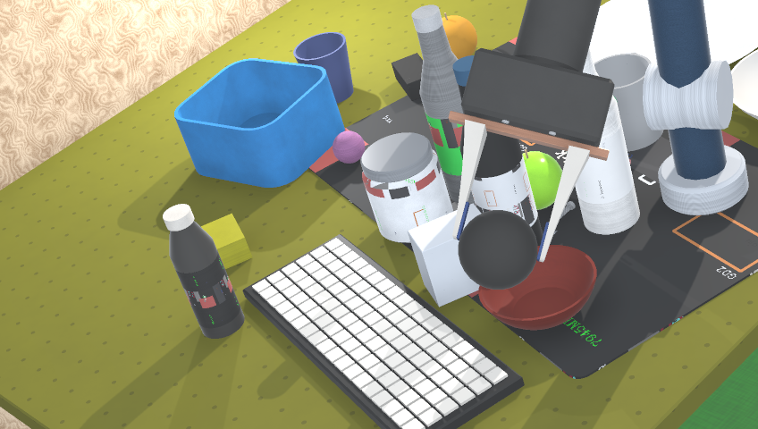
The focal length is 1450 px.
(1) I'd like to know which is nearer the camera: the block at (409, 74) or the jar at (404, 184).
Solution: jar
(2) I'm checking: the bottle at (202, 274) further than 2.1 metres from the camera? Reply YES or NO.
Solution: NO.
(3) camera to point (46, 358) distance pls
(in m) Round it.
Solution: 1.6
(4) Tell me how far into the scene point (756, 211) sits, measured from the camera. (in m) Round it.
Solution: 1.5
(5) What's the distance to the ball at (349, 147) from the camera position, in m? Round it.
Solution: 1.8
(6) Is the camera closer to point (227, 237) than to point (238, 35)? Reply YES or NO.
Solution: YES.
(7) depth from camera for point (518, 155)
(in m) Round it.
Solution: 1.5
